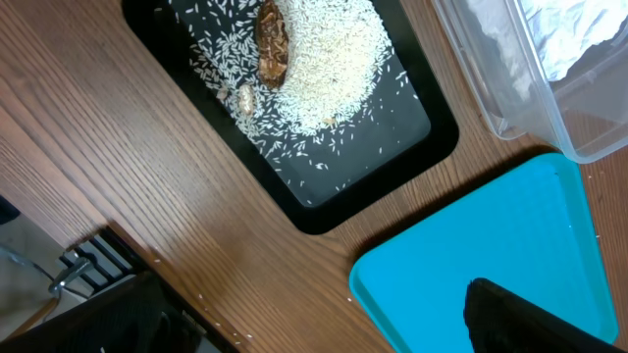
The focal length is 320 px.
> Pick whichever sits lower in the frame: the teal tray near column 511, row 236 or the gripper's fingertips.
The gripper's fingertips
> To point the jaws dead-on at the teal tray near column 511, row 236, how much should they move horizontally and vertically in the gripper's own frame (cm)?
25.5 centimeters to the right / 17.8 centimeters down
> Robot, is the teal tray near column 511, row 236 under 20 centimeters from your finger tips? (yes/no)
No
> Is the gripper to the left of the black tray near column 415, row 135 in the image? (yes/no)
Yes
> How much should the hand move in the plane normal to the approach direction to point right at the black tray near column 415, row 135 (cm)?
10.7 centimeters to the right / 3.7 centimeters down
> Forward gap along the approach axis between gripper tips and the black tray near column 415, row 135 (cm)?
25.3 centimeters
